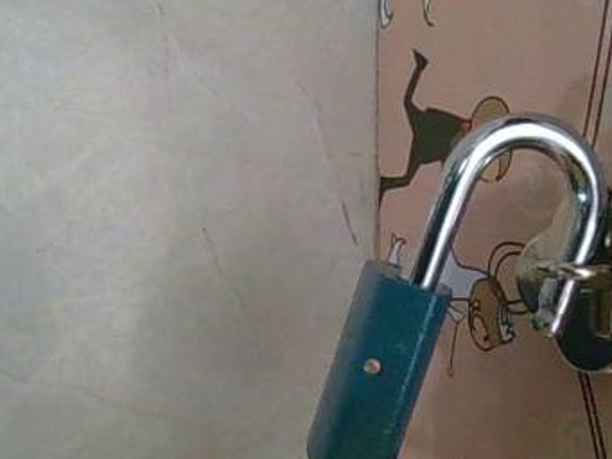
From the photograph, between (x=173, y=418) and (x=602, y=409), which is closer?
(x=602, y=409)

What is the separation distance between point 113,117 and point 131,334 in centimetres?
3.5

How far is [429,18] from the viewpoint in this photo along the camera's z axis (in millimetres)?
120

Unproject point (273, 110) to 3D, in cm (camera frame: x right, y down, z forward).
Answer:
(-0.6, -2.2, 12.8)

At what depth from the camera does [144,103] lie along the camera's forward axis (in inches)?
4.63

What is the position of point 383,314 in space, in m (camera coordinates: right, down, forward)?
(0.009, 0.010, 0.079)

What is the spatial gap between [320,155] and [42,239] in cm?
5.1

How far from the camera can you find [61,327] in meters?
0.11

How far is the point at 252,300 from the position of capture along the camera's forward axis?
0.12 metres

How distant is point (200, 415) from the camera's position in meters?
0.12

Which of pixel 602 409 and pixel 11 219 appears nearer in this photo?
pixel 602 409

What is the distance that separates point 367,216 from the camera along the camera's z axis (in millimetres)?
136

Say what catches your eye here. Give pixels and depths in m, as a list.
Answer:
- dark teal padlock (377,377): 0.079 m

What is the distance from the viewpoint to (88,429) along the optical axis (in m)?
0.11

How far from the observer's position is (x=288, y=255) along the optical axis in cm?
12.8

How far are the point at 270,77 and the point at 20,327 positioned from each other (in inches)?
2.36

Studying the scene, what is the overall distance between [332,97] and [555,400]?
0.230 feet
